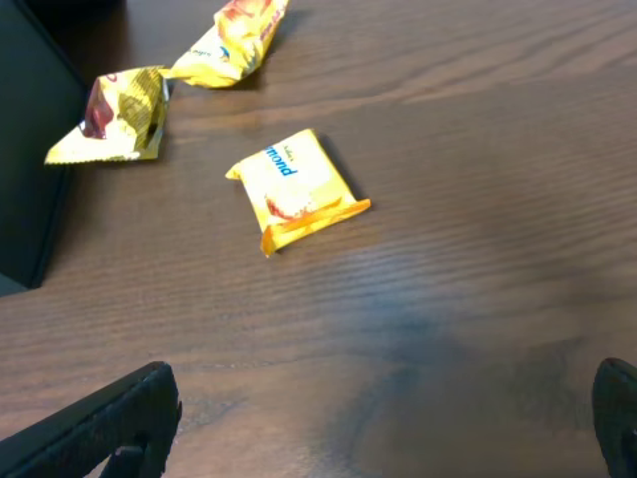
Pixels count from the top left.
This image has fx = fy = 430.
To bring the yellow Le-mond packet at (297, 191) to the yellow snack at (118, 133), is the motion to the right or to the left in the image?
left
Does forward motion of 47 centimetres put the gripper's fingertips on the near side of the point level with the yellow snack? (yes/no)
no
